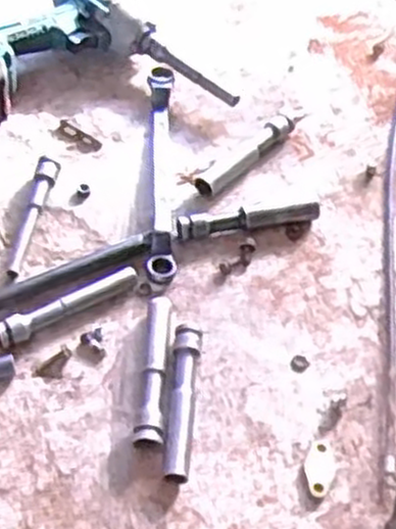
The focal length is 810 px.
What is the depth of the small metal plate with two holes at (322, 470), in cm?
59.4
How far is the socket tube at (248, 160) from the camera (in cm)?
77.5
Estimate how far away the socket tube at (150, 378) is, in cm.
63.5
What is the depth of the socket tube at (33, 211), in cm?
72.8
